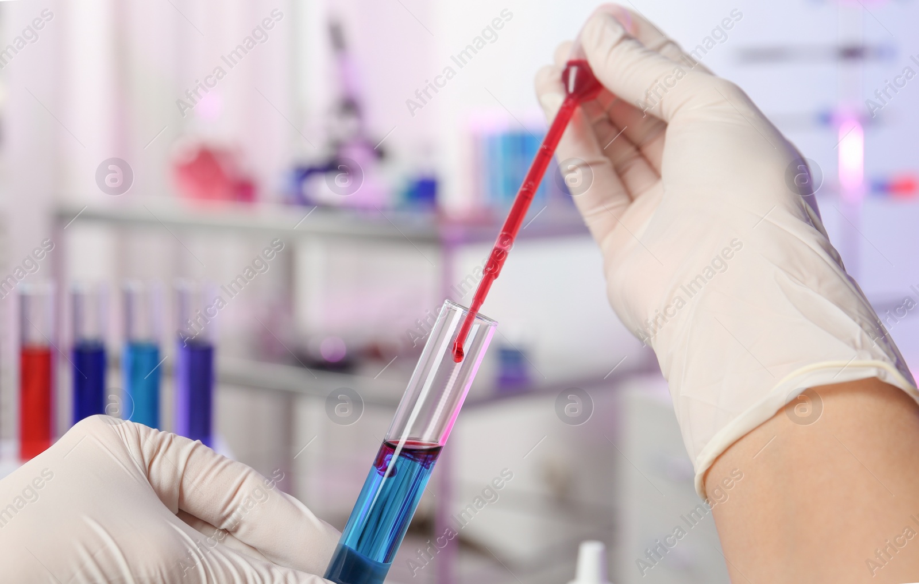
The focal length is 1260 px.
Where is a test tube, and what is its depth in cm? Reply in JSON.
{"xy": [34, 368], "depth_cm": 70.2}
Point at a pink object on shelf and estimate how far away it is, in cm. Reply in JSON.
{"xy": [212, 176], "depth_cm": 117.8}
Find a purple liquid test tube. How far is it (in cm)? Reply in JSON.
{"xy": [193, 364], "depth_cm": 71.5}
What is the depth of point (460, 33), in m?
1.309
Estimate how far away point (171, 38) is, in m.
1.235
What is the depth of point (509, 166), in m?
1.106
